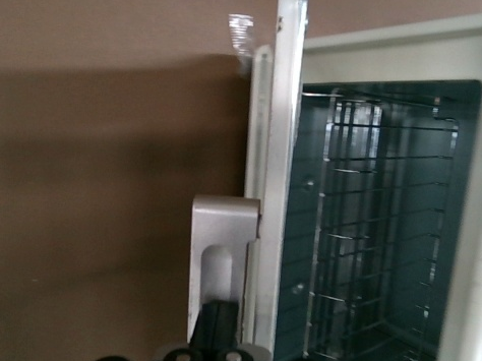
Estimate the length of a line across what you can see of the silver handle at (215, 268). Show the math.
Actual span ≈ 2.2 cm
Edges: (190, 267), (244, 270)
Span in the image = √((244 − 190)² + (270 − 267)²) = 54 px
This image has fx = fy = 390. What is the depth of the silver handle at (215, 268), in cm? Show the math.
Distance = focal length × actual span / span in the image = 390 × 2.2 / 54 = 15.9 cm
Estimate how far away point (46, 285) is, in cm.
25.9
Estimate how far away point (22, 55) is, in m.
0.23
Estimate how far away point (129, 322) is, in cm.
30.2
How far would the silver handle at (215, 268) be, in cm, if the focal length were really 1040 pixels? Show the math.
Distance = focal length × actual span / span in the image = 1040 × 2.2 / 54 = 42.4 cm
